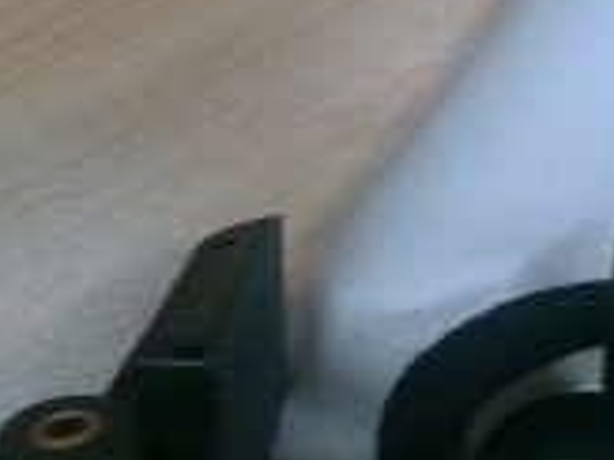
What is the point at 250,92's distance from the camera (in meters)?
0.13

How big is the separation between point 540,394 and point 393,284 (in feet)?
0.08

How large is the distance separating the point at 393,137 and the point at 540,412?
5.0cm

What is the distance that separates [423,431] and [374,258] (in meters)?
0.03

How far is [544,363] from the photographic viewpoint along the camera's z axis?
9.0 cm

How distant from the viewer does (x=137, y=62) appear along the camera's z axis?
128mm

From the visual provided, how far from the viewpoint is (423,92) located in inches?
5.10

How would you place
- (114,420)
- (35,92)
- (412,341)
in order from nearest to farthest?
(114,420), (412,341), (35,92)

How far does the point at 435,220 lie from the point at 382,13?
4.2 cm

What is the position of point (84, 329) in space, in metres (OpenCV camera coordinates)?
(-0.029, 0.013, 0.111)

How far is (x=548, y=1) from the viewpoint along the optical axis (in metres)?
0.12

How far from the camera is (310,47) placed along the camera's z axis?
13.1 cm

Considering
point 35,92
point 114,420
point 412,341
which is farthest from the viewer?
point 35,92

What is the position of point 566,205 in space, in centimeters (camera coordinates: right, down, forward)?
(3.7, -0.3, 11.3)

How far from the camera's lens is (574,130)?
116 millimetres

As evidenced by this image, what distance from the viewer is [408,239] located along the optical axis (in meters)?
0.11

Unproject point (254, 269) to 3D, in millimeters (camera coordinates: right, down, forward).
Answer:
(-5, 4, 85)

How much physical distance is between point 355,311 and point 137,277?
0.04 metres

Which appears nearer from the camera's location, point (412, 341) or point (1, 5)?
point (412, 341)

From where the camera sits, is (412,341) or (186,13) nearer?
(412,341)

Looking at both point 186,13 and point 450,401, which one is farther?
point 186,13

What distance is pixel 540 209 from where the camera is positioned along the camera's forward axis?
0.11 m
